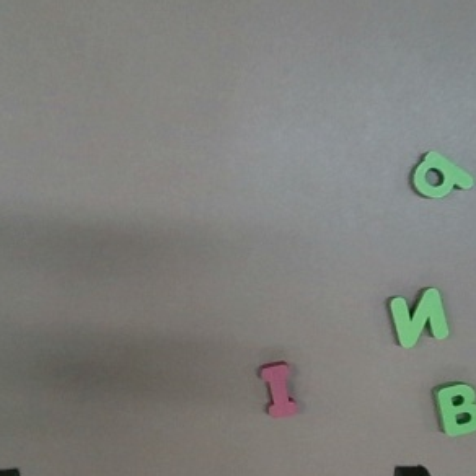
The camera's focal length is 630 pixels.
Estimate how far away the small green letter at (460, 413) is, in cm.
40.3
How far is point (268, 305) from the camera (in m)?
0.381
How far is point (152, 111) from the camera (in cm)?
37.0
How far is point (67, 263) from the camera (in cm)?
37.9
